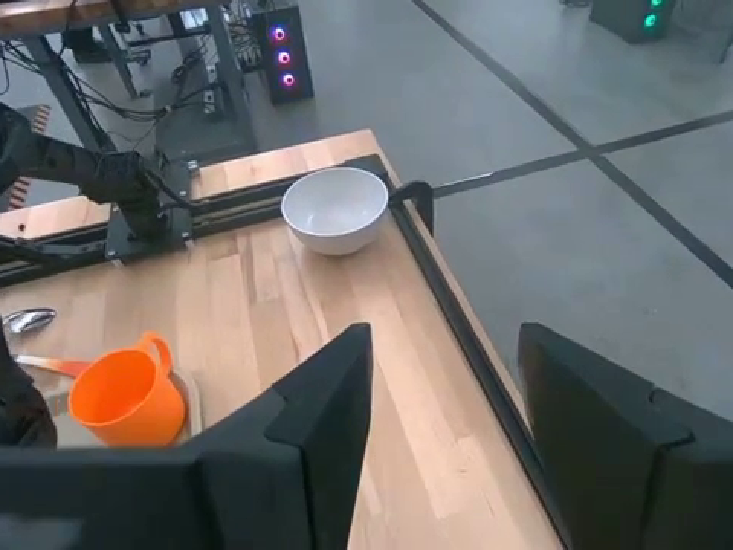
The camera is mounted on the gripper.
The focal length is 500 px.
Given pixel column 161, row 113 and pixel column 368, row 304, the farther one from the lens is pixel column 161, row 113.
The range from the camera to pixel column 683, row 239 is 1.92 m.
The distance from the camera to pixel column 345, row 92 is 2.99 m.
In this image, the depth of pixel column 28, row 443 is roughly 0.40 m.
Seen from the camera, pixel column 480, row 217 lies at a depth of 2.12 m.
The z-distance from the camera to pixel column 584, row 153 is 2.37 m.
